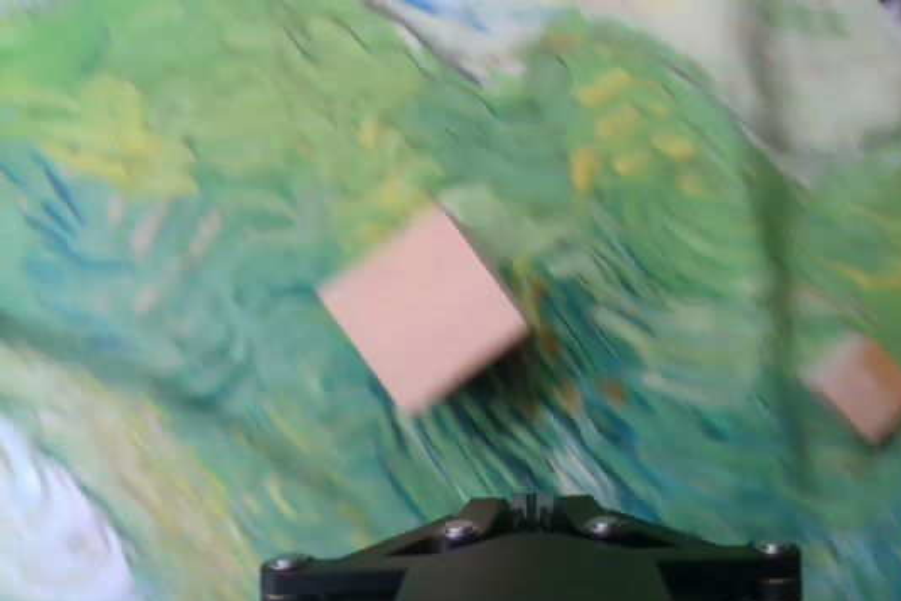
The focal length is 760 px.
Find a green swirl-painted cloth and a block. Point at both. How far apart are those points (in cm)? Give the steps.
Green swirl-painted cloth: pixel (233, 134), depth ≈ 36.5 cm
Block: pixel (861, 382), depth ≈ 35.4 cm
Offset across the image ≈ 31.7 cm
Depth offset = 36.5 − 35.4 = 1.1 cm
Straight-line distance = √(offset across the image² + depth offset²) = √(31.7² + 1.1²) = 31.7 cm
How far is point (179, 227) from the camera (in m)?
0.365
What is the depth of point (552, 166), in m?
0.360
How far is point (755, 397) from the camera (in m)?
0.354
